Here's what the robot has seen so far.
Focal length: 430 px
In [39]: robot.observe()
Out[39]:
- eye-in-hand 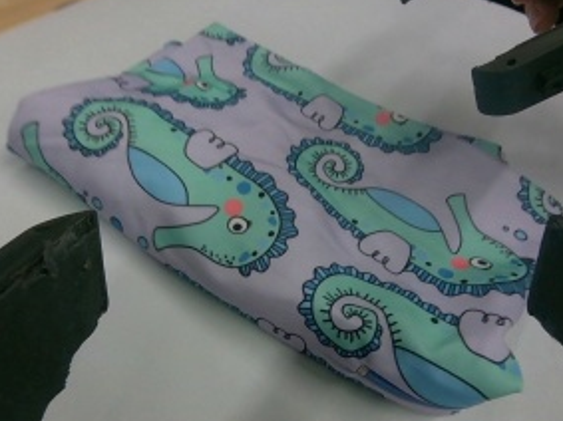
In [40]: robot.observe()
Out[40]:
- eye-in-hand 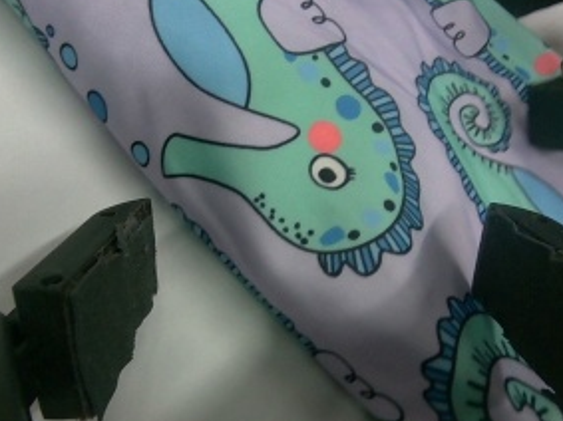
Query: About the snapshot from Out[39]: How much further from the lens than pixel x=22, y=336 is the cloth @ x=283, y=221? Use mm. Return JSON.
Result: {"value_mm": 118}
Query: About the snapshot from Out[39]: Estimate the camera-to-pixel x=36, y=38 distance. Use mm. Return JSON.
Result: {"value_mm": 291}
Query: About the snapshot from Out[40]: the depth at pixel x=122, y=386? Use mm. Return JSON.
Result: {"value_mm": 89}
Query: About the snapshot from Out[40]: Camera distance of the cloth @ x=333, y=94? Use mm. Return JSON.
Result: {"value_mm": 104}
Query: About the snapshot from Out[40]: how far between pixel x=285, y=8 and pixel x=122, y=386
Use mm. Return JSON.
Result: {"value_mm": 95}
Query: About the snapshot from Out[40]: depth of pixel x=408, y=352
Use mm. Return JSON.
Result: {"value_mm": 86}
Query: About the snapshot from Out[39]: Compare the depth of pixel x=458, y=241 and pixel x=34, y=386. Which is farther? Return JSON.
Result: {"value": "pixel x=458, y=241"}
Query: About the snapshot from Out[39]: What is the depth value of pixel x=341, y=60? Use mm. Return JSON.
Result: {"value_mm": 319}
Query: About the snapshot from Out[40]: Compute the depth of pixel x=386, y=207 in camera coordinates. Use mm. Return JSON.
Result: {"value_mm": 95}
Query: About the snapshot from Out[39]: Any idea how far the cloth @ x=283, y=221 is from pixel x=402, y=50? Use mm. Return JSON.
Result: {"value_mm": 222}
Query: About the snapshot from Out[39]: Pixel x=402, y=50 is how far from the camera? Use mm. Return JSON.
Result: {"value_mm": 337}
